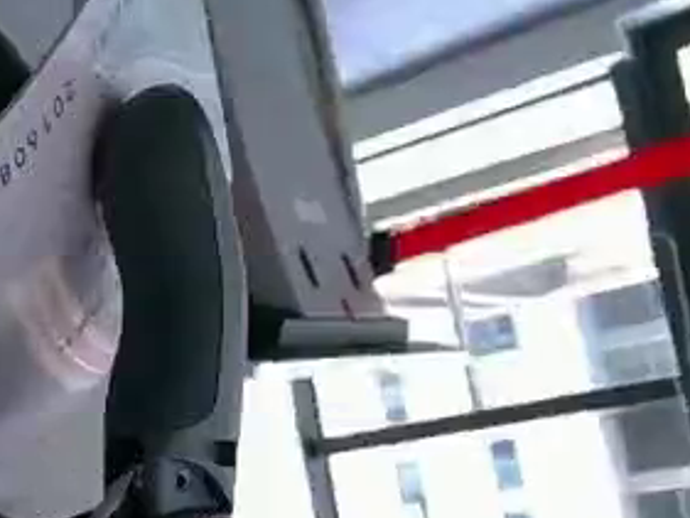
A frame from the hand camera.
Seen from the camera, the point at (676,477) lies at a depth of 11 feet.
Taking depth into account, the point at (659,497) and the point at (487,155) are 4 feet apart.
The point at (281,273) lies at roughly 4 feet from the camera.
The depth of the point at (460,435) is 13 feet.
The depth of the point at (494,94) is 12 feet.
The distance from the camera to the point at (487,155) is 13 feet.
